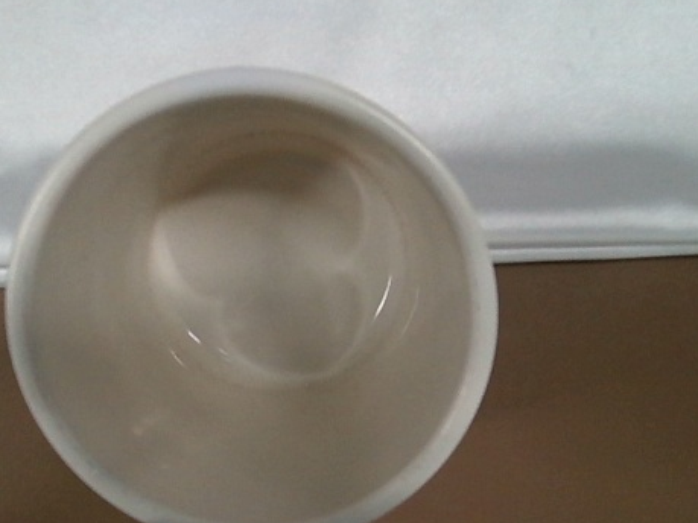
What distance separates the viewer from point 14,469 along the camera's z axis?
9.37 inches

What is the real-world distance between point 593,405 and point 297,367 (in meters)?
0.144

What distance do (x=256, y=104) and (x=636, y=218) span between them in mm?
179

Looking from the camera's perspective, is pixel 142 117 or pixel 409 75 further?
pixel 409 75

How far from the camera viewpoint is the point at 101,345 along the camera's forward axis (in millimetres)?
139

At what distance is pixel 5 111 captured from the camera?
0.716 feet

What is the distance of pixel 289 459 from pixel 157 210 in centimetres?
8.3

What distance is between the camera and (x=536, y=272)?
248 mm

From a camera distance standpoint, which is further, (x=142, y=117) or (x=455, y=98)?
(x=455, y=98)

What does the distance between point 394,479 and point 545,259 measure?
149mm

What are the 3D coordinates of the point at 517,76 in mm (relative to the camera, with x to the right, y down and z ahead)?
(64, -71, 236)

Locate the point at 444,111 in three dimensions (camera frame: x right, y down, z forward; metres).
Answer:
(0.036, -0.057, 0.234)

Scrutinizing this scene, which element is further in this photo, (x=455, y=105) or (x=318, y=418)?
(x=455, y=105)

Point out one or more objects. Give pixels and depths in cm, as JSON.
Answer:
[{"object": "mug", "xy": [251, 306], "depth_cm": 18.4}]

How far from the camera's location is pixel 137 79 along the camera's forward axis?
0.223 meters

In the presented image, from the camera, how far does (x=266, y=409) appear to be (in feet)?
0.551

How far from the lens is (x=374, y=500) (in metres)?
0.117

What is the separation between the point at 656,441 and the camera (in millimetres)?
261
